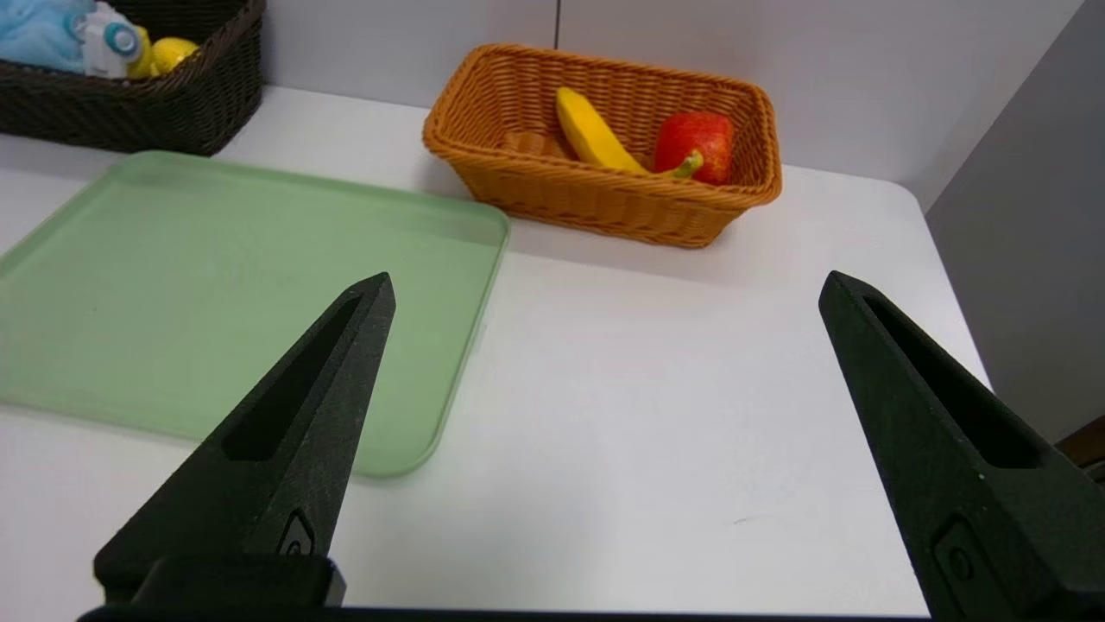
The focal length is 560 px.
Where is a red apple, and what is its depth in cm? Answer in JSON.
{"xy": [692, 130], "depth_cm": 47.3}
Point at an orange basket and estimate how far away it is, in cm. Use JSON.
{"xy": [493, 132], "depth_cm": 56.9}
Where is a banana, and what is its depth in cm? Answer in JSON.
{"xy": [596, 145], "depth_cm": 52.1}
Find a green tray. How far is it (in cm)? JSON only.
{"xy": [186, 266], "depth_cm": 45.4}
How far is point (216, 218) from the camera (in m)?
0.491
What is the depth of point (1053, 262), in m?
0.682
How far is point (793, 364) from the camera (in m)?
0.430
